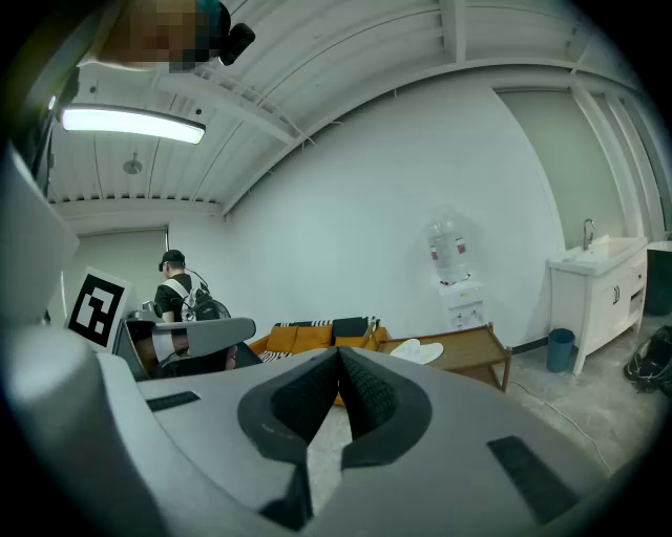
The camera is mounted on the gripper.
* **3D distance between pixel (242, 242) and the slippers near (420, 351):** 2.93m
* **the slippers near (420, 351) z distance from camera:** 0.72m
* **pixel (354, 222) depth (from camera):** 1.51m
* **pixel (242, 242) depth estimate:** 2.51m
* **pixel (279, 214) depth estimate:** 1.98m
